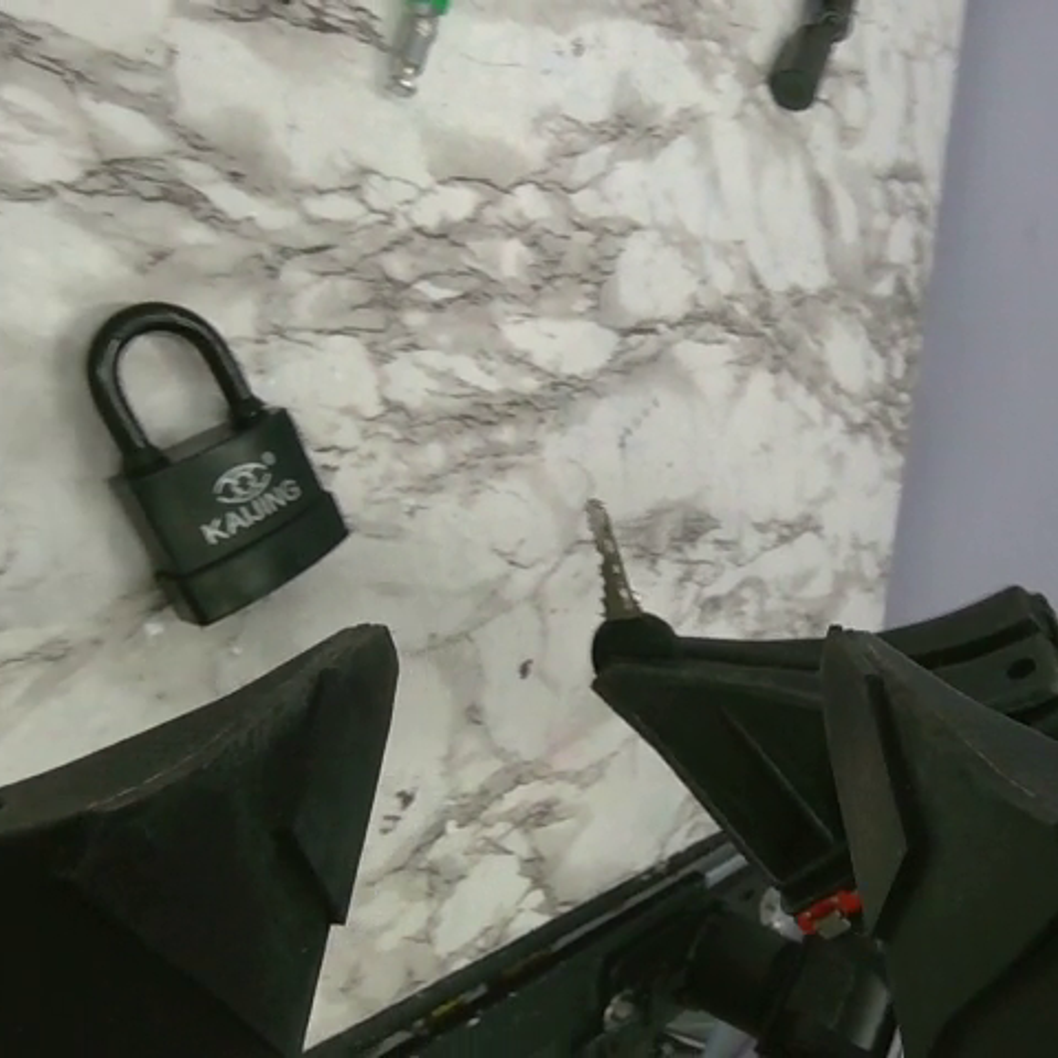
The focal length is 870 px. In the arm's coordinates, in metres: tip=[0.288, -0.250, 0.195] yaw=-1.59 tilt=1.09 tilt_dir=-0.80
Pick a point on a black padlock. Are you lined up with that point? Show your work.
Black padlock: pixel (230, 508)
Going straight down, the gripper lands at: (171, 542)
Gap right in the image ≈ 0.016 m
Gap up in the image ≈ 0.007 m
Image right, in the arm's axes = (cos(yaw), sin(yaw)) = (cos(-1.59), sin(-1.59)) = (-0.019, -1.000)
Image up, in the arm's axes = (-sin(yaw), cos(yaw)) = (1.000, -0.019)
Move = gap right × image right + gap up × image up = 0.016 × (-0.019, -1.000) + 0.007 × (1.000, -0.019) = (0.007, -0.016) m
Goal = tip + move = (0.288, -0.250) + (0.007, -0.016) = (0.295, -0.266) m
Distance to move = √(0.007² + (-0.016)²) = 0.017 m
Lined up (within 0.02 m)? 0.017 < 0.02, so yes
